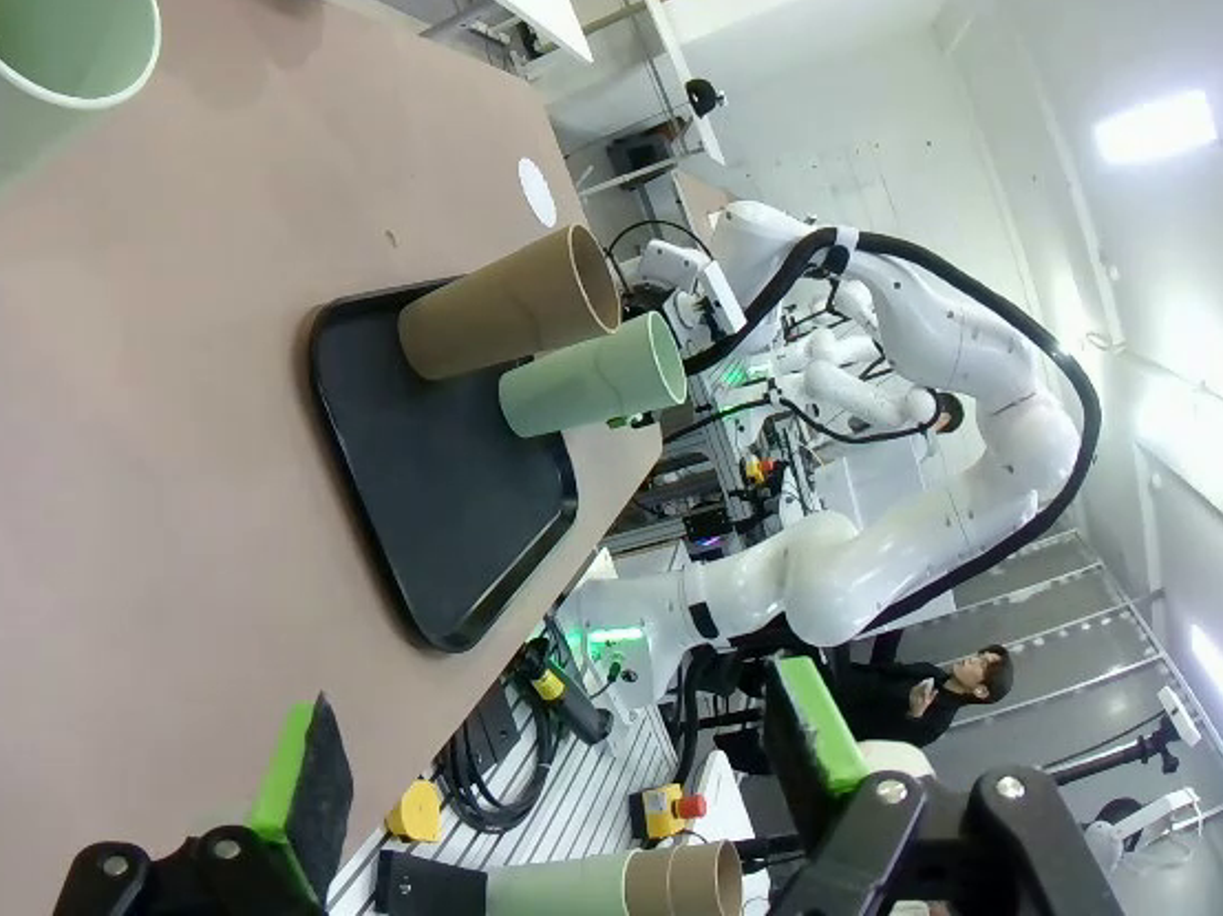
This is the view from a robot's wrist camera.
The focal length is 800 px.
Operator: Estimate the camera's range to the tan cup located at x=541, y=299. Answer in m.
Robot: 0.552 metres
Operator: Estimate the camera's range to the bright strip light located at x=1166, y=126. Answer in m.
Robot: 2.405 metres
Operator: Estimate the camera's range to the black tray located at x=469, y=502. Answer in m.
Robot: 0.642 metres
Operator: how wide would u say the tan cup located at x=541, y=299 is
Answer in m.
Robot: 0.071 metres
